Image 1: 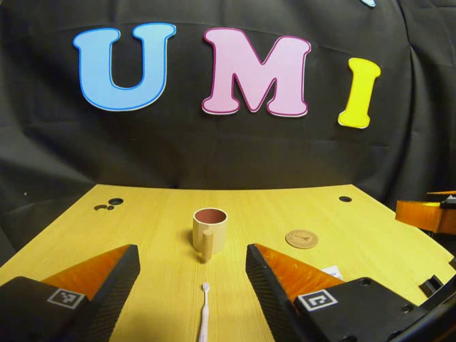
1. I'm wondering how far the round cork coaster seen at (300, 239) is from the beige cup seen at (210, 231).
I'd say 26.4 cm.
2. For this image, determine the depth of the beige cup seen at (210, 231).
Approximately 40.9 cm.
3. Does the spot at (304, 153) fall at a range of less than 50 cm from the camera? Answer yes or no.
No
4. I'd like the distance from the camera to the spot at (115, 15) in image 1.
Approximately 43.4 cm.
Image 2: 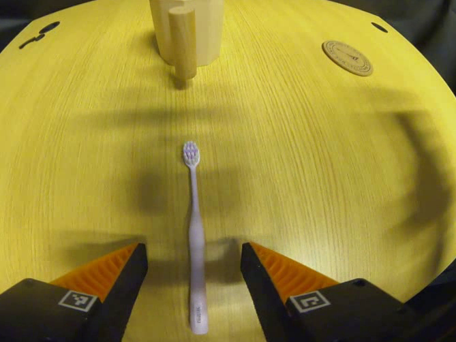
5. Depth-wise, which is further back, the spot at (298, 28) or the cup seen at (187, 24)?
I think the spot at (298, 28).
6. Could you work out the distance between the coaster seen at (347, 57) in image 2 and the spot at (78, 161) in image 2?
Around 38.7 cm, point to point.
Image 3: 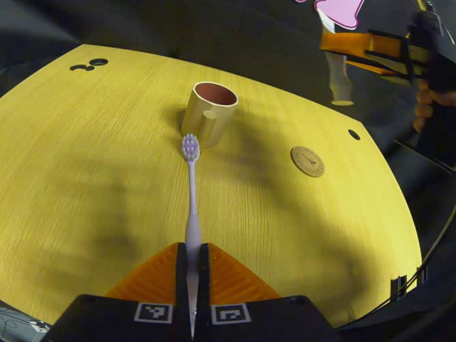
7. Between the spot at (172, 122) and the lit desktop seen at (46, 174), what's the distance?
approx 24.1 cm
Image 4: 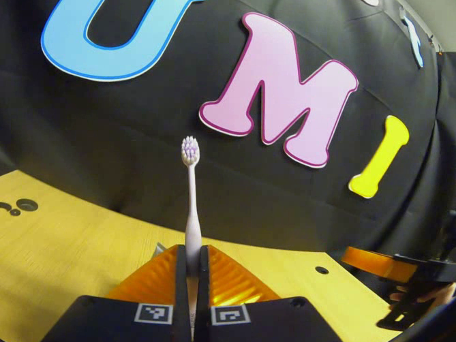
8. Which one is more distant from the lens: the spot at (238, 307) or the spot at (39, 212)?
I think the spot at (39, 212).
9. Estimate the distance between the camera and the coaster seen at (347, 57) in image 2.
Roughly 26.0 cm from the viewpoint.
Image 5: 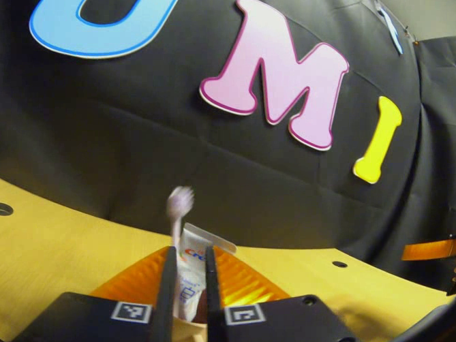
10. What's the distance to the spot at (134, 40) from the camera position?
About 28.4 cm.
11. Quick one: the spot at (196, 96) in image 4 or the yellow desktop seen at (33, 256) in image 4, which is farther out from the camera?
My answer is the spot at (196, 96) in image 4.
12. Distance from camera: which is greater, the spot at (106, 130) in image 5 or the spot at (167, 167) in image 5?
Probably the spot at (167, 167) in image 5.
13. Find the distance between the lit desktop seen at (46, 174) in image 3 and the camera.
Looks like 21.6 cm.
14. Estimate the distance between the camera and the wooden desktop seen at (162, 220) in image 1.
56.9 cm or so.
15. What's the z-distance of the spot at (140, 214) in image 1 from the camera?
I'd estimate 58.8 cm.
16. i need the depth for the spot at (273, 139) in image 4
Roughly 46.7 cm.
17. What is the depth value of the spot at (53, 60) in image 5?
Looks like 24.0 cm.
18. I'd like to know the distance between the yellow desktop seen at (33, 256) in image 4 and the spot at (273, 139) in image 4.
Just about 52.7 cm.
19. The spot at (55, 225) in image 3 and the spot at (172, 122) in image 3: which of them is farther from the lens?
Looks like the spot at (172, 122) in image 3.
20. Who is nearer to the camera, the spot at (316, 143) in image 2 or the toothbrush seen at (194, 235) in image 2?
Looks like the toothbrush seen at (194, 235) in image 2.
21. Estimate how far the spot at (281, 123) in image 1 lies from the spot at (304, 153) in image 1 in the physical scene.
roughly 15.6 cm
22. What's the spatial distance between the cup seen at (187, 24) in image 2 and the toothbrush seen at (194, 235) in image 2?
About 17.9 cm, straight-line.
